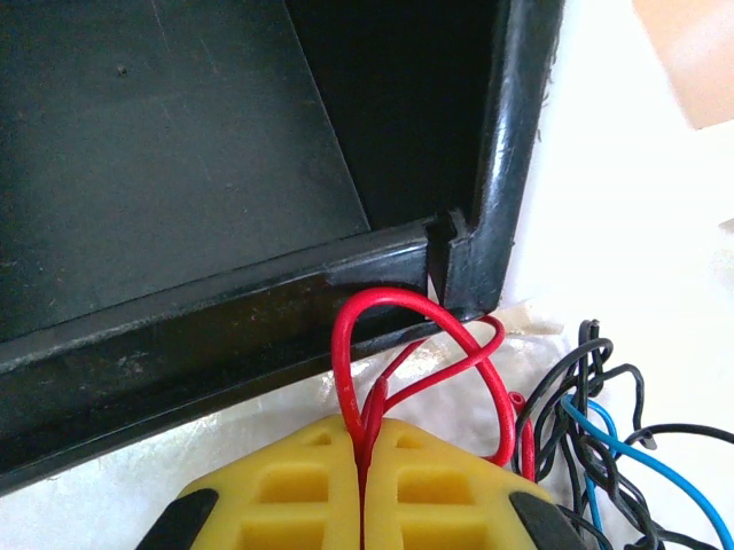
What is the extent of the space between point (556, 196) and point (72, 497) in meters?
0.150

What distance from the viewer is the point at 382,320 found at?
8.8 centimetres

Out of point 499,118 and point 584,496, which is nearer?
point 499,118

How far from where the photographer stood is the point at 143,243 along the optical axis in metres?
0.109

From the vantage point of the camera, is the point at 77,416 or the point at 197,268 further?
the point at 197,268

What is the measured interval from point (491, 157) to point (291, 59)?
0.082 metres

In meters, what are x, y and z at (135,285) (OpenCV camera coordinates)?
(-0.053, 0.002, 0.107)

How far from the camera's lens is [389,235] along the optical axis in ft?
0.246

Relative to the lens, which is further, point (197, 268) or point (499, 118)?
point (197, 268)

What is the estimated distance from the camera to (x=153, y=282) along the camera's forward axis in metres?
0.108

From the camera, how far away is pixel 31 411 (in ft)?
0.224

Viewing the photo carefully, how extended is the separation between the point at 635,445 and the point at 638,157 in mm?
91

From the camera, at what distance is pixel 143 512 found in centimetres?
10.0

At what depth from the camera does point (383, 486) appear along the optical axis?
6.6 cm

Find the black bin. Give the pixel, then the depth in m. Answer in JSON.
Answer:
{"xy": [172, 172], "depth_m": 0.114}

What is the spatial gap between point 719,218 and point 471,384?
0.108 metres

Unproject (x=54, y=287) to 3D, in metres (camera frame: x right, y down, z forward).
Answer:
(-0.070, 0.002, 0.103)

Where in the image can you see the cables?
(596,424)

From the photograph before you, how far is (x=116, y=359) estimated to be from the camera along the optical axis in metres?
0.067
